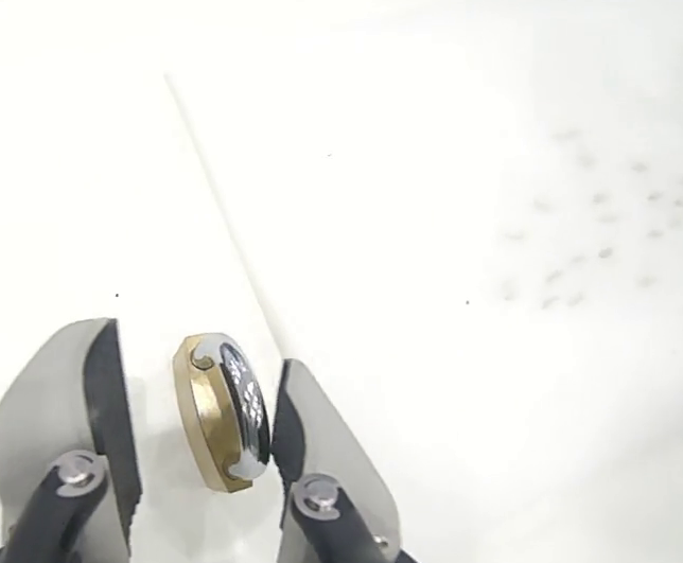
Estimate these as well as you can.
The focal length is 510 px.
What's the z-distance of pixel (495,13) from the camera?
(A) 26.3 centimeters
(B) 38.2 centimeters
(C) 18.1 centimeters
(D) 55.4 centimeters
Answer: A
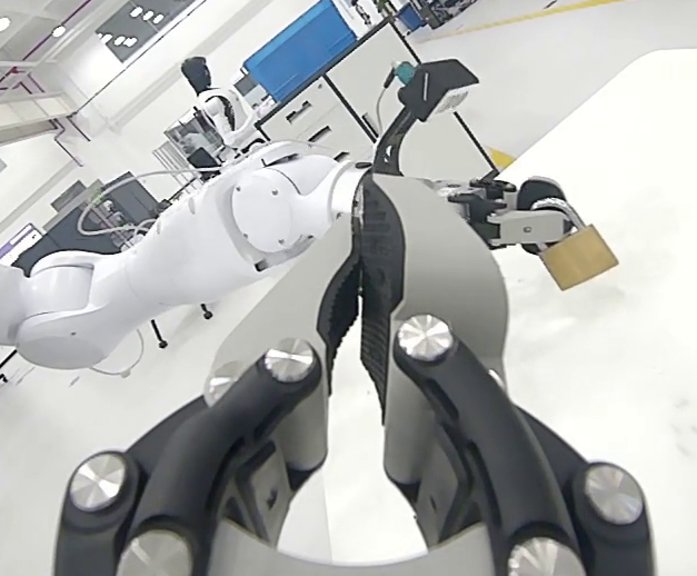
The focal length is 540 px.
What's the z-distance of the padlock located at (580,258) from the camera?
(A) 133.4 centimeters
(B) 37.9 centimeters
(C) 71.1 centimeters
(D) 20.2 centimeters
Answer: B
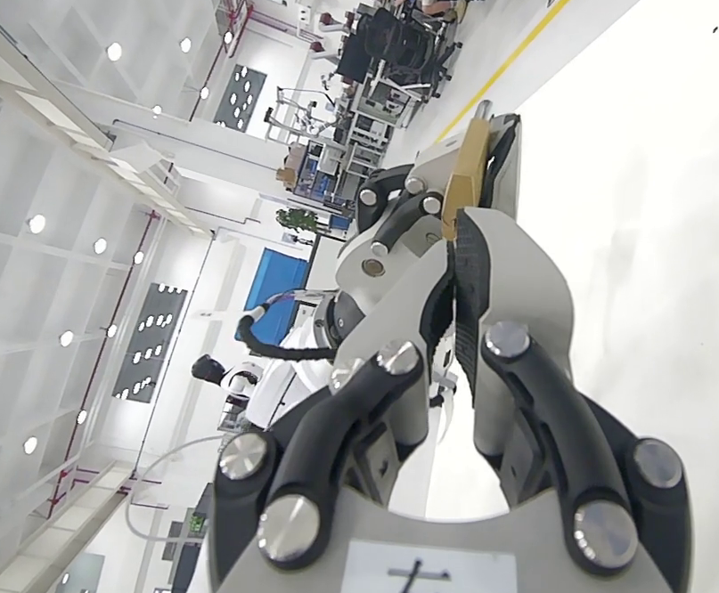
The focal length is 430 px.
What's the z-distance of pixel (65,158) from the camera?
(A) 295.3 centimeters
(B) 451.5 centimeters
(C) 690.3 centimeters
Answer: B
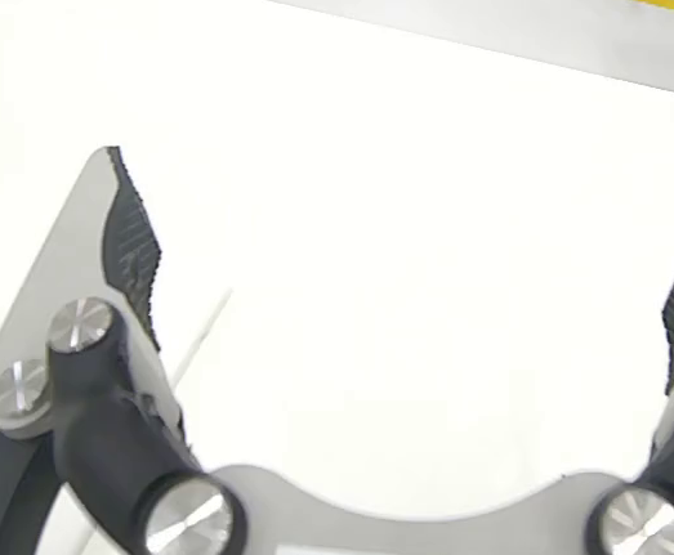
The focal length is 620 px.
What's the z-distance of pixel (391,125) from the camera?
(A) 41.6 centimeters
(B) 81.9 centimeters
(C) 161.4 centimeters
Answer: A
